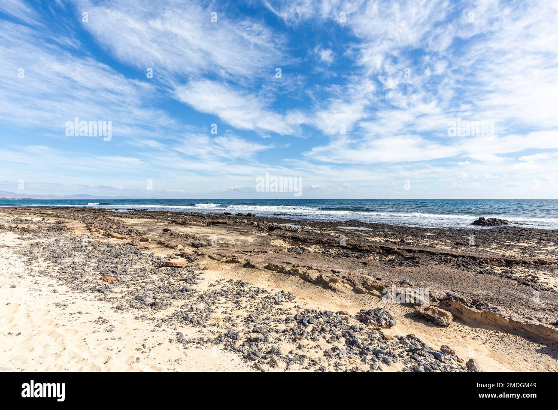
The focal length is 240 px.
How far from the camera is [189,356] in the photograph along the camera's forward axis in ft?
12.8

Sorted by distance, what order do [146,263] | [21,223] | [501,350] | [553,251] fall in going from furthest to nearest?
[21,223]
[553,251]
[146,263]
[501,350]

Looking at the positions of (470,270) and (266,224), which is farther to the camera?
(266,224)

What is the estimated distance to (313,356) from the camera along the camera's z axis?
4.04m

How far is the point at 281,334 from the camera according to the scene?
4.70 meters

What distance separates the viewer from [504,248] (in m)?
14.1

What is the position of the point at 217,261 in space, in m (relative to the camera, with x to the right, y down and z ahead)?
(-2.60, 2.38, 10.03)

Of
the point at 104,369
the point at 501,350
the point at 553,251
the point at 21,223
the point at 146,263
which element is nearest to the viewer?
the point at 104,369

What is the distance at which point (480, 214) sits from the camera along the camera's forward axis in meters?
37.4

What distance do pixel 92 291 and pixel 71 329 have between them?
2.13 metres

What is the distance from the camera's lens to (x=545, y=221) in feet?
96.1

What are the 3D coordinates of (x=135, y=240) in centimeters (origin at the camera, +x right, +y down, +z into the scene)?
(-817, 202, 1353)

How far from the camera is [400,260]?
11.2 metres

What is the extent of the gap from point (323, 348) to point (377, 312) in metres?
1.96

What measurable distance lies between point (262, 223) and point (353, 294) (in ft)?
56.3

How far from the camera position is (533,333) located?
5004 millimetres

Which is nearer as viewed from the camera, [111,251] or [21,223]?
[111,251]

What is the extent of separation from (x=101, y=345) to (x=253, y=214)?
32.4 m

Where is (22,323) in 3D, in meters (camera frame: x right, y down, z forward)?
(-4.96, 2.29, 4.59)

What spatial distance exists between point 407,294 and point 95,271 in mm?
9868

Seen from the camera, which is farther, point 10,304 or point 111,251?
point 111,251

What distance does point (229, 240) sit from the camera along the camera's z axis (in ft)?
50.4

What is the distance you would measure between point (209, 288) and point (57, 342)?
3.47 metres
